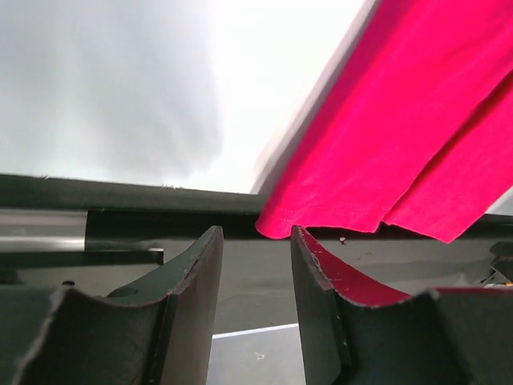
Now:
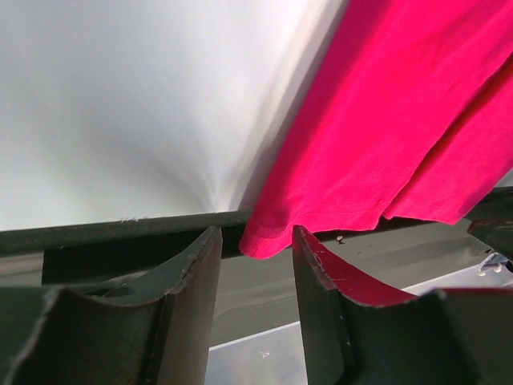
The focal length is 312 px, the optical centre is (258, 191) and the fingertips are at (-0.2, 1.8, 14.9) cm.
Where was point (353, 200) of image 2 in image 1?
[357, 200]
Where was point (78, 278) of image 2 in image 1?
[115, 237]
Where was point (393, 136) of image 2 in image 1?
[396, 145]
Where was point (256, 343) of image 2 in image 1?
[255, 340]
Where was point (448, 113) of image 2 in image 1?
[445, 130]
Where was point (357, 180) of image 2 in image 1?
[362, 181]
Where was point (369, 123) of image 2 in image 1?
[376, 129]
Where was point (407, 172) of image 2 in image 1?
[407, 182]
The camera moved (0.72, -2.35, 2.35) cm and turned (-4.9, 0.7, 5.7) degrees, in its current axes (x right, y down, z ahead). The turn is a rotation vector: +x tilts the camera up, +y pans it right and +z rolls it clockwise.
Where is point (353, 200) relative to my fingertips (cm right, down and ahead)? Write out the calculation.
Match in image 1: (357, 200)
Lens distortion: small
Corrected for the turn = (357, 200) rotated by (4.9, -0.7, -5.7) degrees = (352, 164)
Parallax in y = 164 - 200 = -36 px
Pixels from centre = 164 - 191 = -27 px
Depth = (focal length * move down - pixels from centre * move ahead) / parallax = (312 * (-2.35) - (-27) * 2.35) / (-36) = (-733.2 - (-63.45)) / (-36) = -669.75 / (-36) = 18.6 cm
Right of the camera = (x - centre x) * depth / focal length = (353 - 258) * 18.6 / 312 = 5.7 cm
Down from the camera = (y - centre y) * depth / focal length = (200 - 191) * 18.6 / 312 = 0.5 cm
Offset = (right, down, depth) - fingertips = (5.7, 0.5, 18.6) - (-0.2, 1.8, 14.9) = (5.9, -1.3, 3.7) cm
Between the fingers? no
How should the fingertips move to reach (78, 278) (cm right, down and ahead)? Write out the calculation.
Match in image 1: (115, 237)
Lens distortion: small
Corrected for the turn = (115, 237) rotated by (4.9, -0.7, -5.7) degrees = (116, 224)
Parallax in y = 224 - 278 = -54 px
Pixels from centre = 224 - 191 = 33 px
Depth = (focal length * move down - pixels from centre * move ahead) / parallax = (312 * (-2.35) - 33 * 2.35) / (-54) = (-733.2 - 77.55) / (-54) = -810.75 / (-54) = 15.0 cm
Right of the camera = (x - centre x) * depth / focal length = (78 - 258) * 15.0 / 312 = -8.7 cm
Down from the camera = (y - centre y) * depth / focal length = (278 - 191) * 15.0 / 312 = 4.2 cm
Offset = (right, down, depth) - fingertips = (-8.7, 4.2, 15.0) - (-0.2, 1.8, 14.9) = (-8.5, 2.4, 0.1) cm
Between the fingers? no
